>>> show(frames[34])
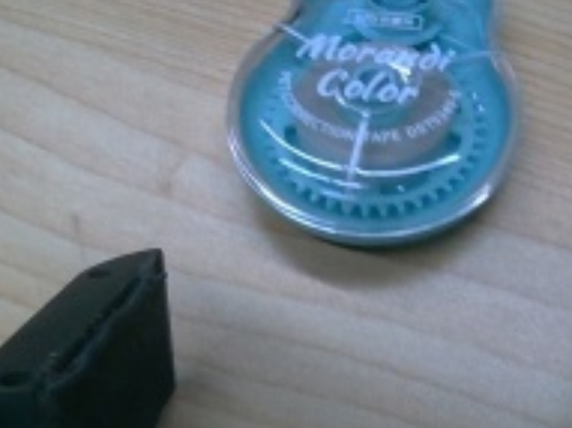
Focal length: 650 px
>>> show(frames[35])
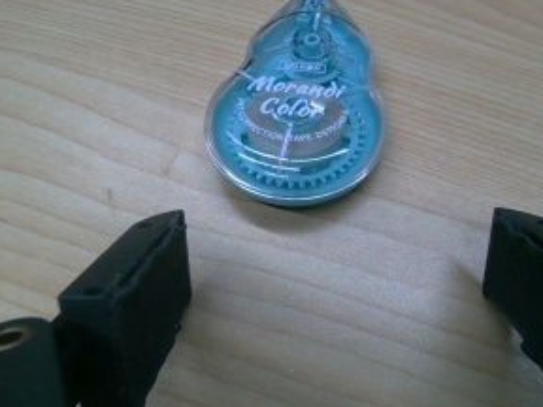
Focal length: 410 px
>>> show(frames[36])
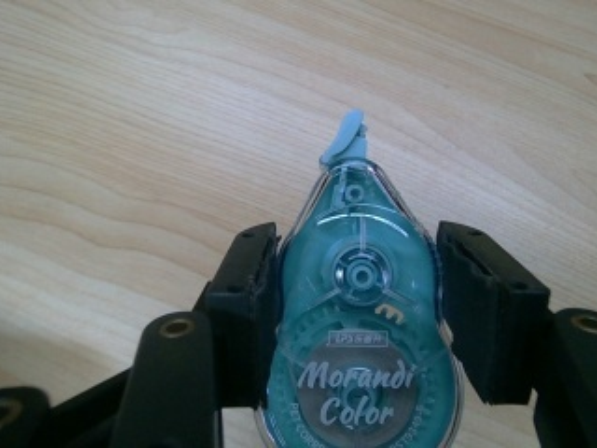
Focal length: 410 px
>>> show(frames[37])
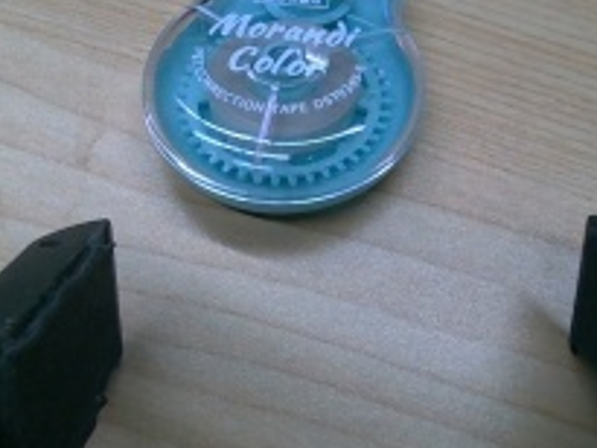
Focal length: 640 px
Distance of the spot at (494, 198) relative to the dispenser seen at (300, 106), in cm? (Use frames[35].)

roughly 6.1 centimetres

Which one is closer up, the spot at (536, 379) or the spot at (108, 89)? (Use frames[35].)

the spot at (536, 379)

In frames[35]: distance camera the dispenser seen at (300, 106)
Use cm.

roughly 11.0 centimetres

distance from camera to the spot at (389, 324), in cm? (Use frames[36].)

roughly 8.2 centimetres

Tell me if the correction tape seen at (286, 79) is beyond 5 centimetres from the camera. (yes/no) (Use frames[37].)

yes

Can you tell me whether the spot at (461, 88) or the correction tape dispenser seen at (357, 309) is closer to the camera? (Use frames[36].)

the correction tape dispenser seen at (357, 309)

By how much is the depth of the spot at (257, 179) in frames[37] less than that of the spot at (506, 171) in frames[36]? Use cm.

8.7 centimetres

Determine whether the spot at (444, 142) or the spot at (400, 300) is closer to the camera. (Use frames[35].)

the spot at (400, 300)

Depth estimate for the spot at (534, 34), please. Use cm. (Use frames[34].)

roughly 13.3 centimetres

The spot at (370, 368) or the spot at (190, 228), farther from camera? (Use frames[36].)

the spot at (190, 228)

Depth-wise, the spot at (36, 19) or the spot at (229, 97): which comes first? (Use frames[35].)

the spot at (229, 97)

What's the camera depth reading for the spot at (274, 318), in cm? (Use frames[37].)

roughly 10.5 centimetres

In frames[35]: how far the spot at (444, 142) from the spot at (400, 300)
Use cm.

roughly 5.3 centimetres

